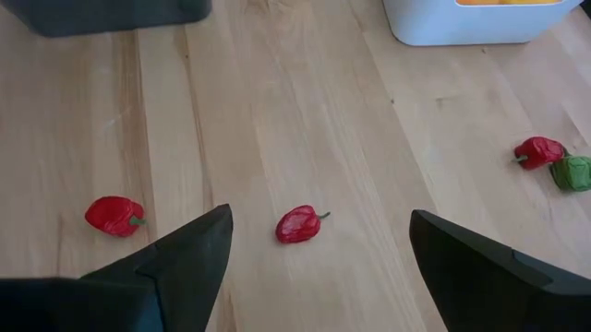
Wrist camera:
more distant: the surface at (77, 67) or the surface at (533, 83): the surface at (533, 83)
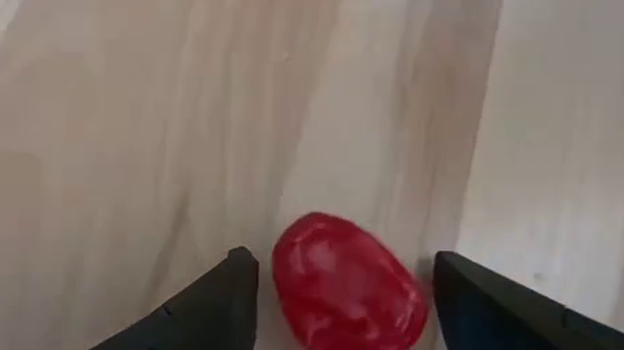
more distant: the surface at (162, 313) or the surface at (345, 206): the surface at (345, 206)
